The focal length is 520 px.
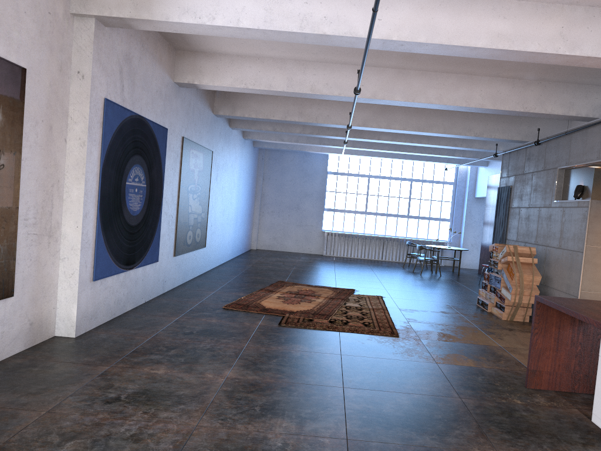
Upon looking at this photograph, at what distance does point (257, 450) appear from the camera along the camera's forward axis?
3499mm

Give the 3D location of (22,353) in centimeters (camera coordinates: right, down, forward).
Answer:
(-292, 113, 507)

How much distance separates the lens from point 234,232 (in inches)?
587

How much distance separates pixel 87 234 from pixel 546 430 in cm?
500

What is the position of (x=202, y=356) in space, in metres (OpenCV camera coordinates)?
(-1.27, 1.25, 5.47)

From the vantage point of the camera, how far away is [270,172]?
1858 centimetres

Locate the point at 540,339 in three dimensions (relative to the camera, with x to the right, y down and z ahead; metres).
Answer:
(2.23, 1.05, 5.32)

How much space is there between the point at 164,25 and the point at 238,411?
13.4 ft

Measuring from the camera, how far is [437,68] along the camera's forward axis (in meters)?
8.05

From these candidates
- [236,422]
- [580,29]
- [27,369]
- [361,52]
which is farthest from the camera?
[361,52]

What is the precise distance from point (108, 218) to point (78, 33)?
209 centimetres

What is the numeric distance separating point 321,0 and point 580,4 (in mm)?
2660

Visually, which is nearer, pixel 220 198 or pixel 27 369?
pixel 27 369

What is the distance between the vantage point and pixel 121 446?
11.1 ft

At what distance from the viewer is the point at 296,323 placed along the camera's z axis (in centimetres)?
732

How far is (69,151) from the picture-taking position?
5.63m

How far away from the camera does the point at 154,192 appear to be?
309 inches

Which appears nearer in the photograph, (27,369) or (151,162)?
(27,369)

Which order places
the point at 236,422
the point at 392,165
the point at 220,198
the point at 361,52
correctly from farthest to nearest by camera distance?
1. the point at 392,165
2. the point at 220,198
3. the point at 361,52
4. the point at 236,422

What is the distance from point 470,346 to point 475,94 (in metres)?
3.99

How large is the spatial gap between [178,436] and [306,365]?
2031mm

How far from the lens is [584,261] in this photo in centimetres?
794

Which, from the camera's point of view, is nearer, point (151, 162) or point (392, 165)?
point (151, 162)
